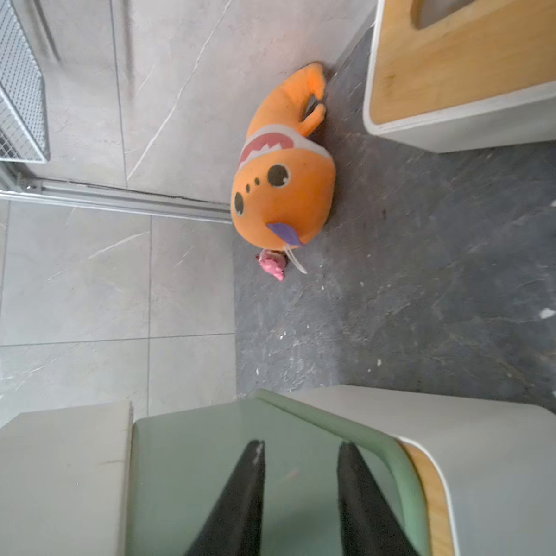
Edge to edge, the orange fish toy spans 97mm.
The true length of the orange fish toy, not its pixel size, is 210mm.
